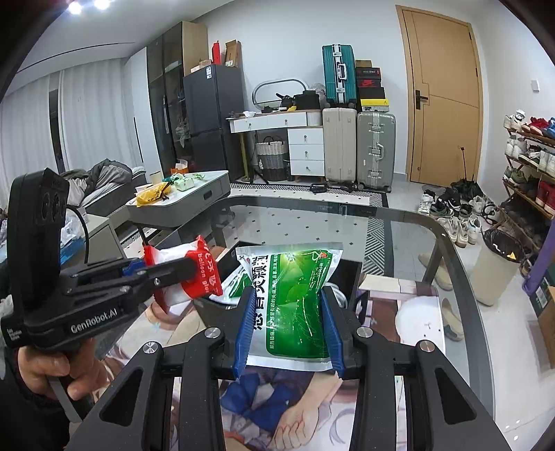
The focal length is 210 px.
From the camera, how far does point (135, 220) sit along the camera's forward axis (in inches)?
46.15

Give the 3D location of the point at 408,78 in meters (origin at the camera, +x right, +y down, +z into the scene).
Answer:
(1.237, -1.664, 1.438)

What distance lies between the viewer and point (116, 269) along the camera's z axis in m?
0.143

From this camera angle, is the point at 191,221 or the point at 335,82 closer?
the point at 191,221

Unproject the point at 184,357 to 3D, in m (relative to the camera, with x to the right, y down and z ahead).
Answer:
(-0.037, 0.042, 0.062)

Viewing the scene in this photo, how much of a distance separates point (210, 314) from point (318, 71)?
2.428m

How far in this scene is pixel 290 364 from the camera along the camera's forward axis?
0.102m

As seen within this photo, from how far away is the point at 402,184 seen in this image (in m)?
1.990

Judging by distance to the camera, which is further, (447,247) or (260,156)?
(260,156)

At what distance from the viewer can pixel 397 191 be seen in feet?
5.978

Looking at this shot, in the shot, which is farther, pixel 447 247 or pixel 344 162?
pixel 344 162

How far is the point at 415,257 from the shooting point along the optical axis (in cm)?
38.7

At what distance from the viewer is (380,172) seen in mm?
1706

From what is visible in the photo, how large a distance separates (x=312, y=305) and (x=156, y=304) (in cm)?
30.9

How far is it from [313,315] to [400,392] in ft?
0.569

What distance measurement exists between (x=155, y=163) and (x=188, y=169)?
0.791 m

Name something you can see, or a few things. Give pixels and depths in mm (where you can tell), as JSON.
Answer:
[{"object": "red packet", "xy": [201, 274], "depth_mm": 173}, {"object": "box", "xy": [350, 278]}]

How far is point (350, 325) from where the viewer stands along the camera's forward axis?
0.280 ft
